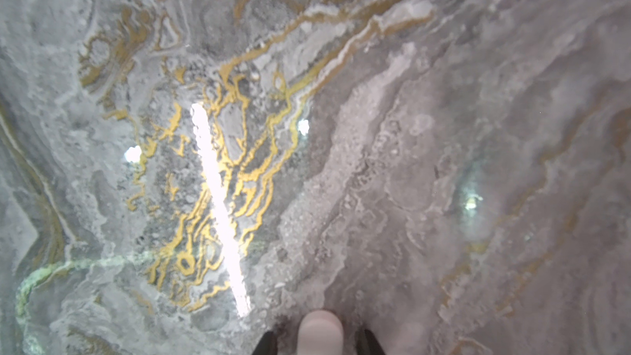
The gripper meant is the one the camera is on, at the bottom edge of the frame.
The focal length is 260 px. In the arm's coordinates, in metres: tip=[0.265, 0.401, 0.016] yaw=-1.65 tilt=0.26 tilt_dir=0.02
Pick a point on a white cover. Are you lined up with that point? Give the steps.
White cover: pixel (319, 345)
Going straight down, the gripper lands at: (316, 347)
Gap right in the image ≈ 0.002 m
Gap up in the image ≈ 0.004 m
Image right, in the arm's axes = (cos(yaw), sin(yaw)) = (cos(-1.65), sin(-1.65)) = (-0.079, -0.997)
Image up, in the arm's axes = (-sin(yaw), cos(yaw)) = (0.997, -0.079)
Move = gap right × image right + gap up × image up = 0.002 × (-0.079, -0.997) + 0.004 × (0.997, -0.079) = (0.004, -0.002) m
Goal = tip + move = (0.265, 0.401) + (0.004, -0.002) = (0.269, 0.399) m
Distance to move = √(0.004² + (-0.002)²) = 0.004 m
Lined up (within 0.02 m)? 0.004 < 0.02, so yes
